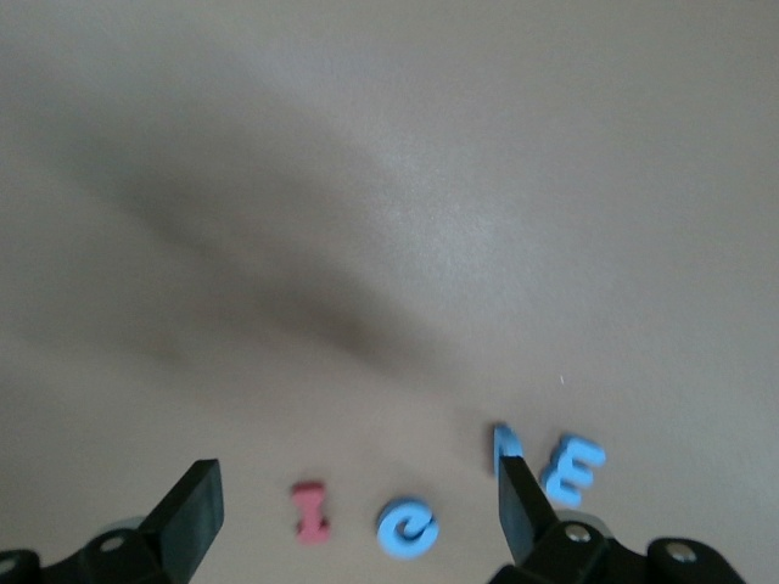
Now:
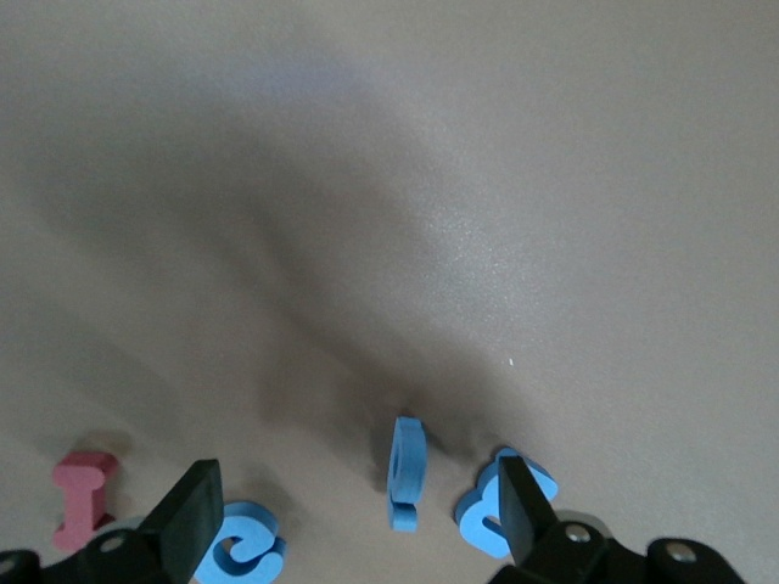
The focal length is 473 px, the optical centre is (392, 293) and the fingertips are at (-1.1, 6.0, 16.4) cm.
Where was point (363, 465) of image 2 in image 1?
[478, 461]
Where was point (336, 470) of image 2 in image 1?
[461, 466]
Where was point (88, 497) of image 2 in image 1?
[314, 509]
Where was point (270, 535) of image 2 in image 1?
[428, 515]
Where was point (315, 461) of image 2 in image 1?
[448, 463]
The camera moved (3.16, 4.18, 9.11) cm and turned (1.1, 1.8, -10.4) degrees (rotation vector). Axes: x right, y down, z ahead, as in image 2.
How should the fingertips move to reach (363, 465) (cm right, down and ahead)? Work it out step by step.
Same point in image 1: (478, 461)
Lens distortion: small
With the camera's turn undone = (478, 461) rotated by (-1.1, -1.8, 10.4) degrees = (431, 482)
Disparity in x = 431 − 363 = 68 px
Pixels from centre = 431 − 392 = 39 px
Depth = (focal length × move right − pixels from centre × move ahead) / disparity = (473 × 3.16 − 39 × 9.11) / 68 = (1494.68 − 355.29) / 68 = 1139.39 / 68 = 16.8 cm
Right of the camera = (x − centre x) × depth / focal length = (363 − 392) × 16.8 / 473 = -1.0 cm
Down from the camera = (y − centre y) × depth / focal length = (465 − 293) × 16.8 / 473 = 6.1 cm
Offset = (right, down, depth) − fingertips = (-1.0, 6.1, 16.8) − (-1.1, 6.0, 16.4) = (0.1, 0.1, 0.4) cm
Between the fingers? yes
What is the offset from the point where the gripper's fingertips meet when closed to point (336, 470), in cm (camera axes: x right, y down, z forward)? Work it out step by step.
Same point in image 1: (461, 466)
Lens distortion: small
With the camera's turn undone = (461, 466) rotated by (-1.1, -1.8, 10.4) degrees = (413, 484)
Disparity in x = 413 − 336 = 77 px
Pixels from centre = 413 − 392 = 21 px
Depth = (focal length × move right − pixels from centre × move ahead) / disparity = (473 × 3.16 − 21 × 9.11) / 77 = (1494.68 − 191.31) / 77 = 1303.37 / 77 = 16.9 cm
Right of the camera = (x − centre x) × depth / focal length = (336 − 392) × 16.9 / 473 = -2.0 cm
Down from the camera = (y − centre y) × depth / focal length = (470 − 293) × 16.9 / 473 = 6.3 cm
Offset = (right, down, depth) − fingertips = (-2.0, 6.3, 16.9) − (-1.1, 6.0, 16.4) = (-0.9, 0.3, 0.5) cm
Between the fingers? yes
